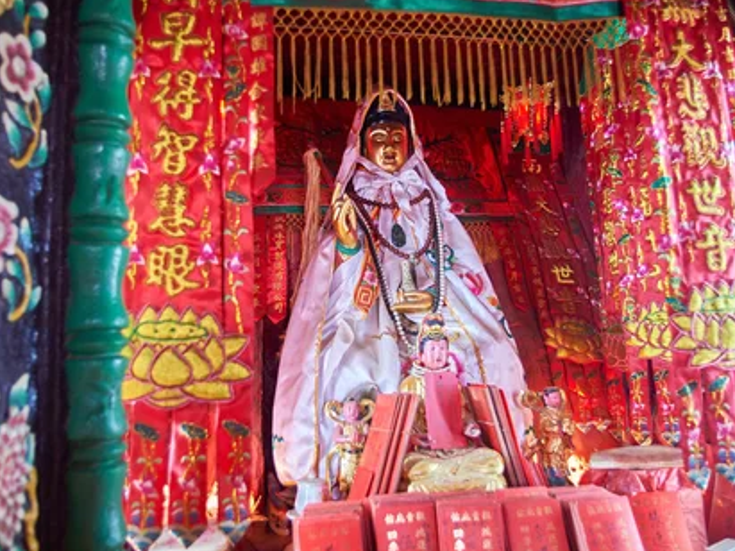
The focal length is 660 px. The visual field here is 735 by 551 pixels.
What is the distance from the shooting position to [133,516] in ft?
9.41

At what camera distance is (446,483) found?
285 centimetres

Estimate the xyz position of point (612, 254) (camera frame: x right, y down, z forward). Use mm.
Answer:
(1350, -114, 3677)

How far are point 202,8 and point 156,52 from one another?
0.33 metres

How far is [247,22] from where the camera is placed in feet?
10.9

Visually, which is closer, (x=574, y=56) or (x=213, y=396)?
(x=213, y=396)

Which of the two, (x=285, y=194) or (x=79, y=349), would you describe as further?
(x=285, y=194)

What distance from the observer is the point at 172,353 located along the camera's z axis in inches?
116

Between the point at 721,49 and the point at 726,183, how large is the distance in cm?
76

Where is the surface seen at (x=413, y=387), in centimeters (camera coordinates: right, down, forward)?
(24, 57, 339)

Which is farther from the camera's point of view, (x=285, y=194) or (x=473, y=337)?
(x=285, y=194)

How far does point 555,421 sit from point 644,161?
4.72 feet

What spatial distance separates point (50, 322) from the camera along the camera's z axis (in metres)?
1.24

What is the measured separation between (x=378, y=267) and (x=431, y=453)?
1157mm

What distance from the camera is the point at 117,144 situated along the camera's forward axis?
140 centimetres

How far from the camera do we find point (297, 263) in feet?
14.6

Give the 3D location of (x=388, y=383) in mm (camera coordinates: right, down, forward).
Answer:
(113, 573, 3534)

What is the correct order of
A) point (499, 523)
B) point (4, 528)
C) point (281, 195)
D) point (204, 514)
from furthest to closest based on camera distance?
point (281, 195), point (204, 514), point (499, 523), point (4, 528)

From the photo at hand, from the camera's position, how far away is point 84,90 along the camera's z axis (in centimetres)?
138

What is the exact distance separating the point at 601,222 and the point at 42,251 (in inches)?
126

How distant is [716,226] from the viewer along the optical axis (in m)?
3.40

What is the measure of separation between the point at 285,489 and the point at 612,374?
2159 mm

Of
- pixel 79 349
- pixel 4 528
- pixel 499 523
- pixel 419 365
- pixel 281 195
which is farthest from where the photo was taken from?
pixel 281 195
